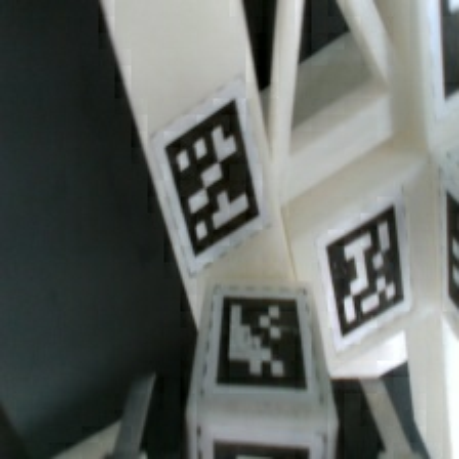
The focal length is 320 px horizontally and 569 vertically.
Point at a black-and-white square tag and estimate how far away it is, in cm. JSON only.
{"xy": [210, 160], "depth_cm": 8.4}
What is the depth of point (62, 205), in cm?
19.0
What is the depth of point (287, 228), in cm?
9.3
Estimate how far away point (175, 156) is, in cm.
8.4
